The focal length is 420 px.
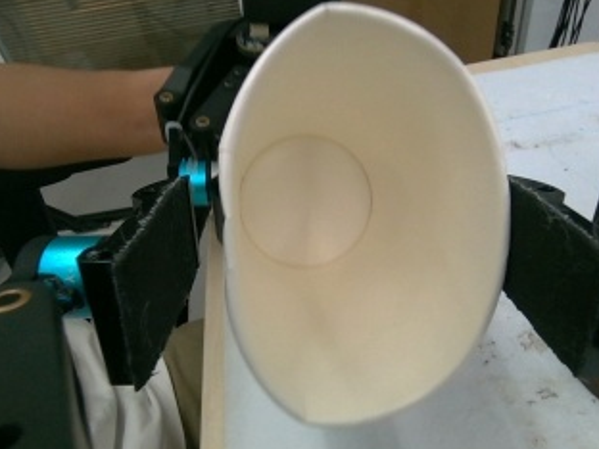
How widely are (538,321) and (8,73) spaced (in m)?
0.372

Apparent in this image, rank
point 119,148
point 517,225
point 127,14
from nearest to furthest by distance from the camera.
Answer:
point 517,225 < point 119,148 < point 127,14

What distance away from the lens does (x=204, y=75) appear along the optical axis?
0.554 ft

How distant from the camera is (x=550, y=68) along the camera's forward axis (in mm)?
527

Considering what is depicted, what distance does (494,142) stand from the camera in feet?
0.316

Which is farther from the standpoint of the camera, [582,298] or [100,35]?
[100,35]

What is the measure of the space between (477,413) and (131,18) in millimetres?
1778

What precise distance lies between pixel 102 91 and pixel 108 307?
0.283 meters

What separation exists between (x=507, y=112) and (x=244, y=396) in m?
0.396

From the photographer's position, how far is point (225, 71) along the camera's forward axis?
7.22 inches

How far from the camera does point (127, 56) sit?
1651 mm

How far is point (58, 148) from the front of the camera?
1.064 feet

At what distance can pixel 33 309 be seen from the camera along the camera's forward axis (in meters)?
0.064

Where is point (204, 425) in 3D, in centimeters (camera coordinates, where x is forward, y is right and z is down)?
(21.8, -5.0, 10.5)

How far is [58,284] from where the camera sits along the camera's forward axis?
0.079 meters

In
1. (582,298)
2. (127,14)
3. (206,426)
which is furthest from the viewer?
(127,14)

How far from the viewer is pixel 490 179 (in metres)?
0.096

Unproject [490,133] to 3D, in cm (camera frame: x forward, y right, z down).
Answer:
(9.6, 4.5, -2.1)

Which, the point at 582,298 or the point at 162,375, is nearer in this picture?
the point at 582,298

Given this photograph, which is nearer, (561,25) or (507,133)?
(507,133)

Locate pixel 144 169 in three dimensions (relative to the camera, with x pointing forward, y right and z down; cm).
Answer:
(178.9, -65.8, -23.3)

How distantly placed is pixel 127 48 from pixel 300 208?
1.769 metres

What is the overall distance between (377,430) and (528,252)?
0.144 meters
